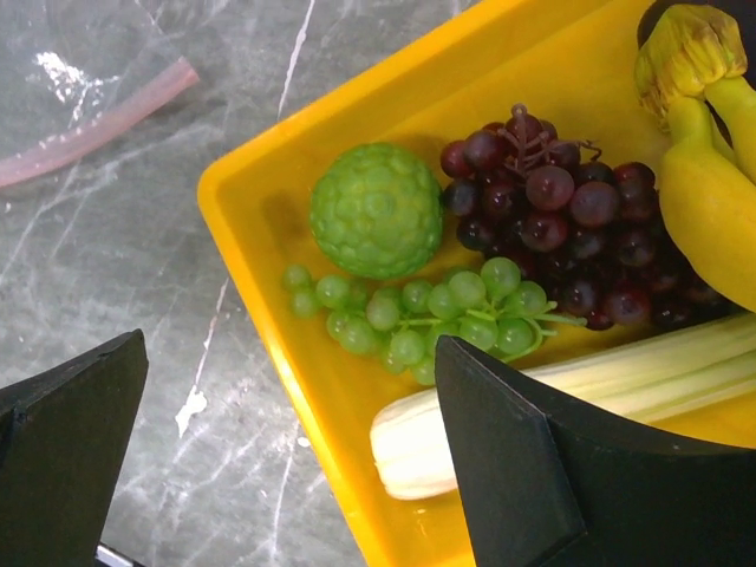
Input: Determine whether the gripper is lined up with the crisply focused tray @ (261, 236) to a tolerance of 5 centimeters. Answer yes or no.
Output: No
Input: Right or left: which way to slide the gripper toward the zip-top bag @ (25, 70)?
Output: left
Input: Along the approach direction, how far is the zip-top bag @ (25, 70) past the fingertips, in cm?
Output: 29.0
Input: From the fingertips, how far forward (along the gripper axis) is the crisply focused tray @ (261, 236), in cm?
Output: 13.9
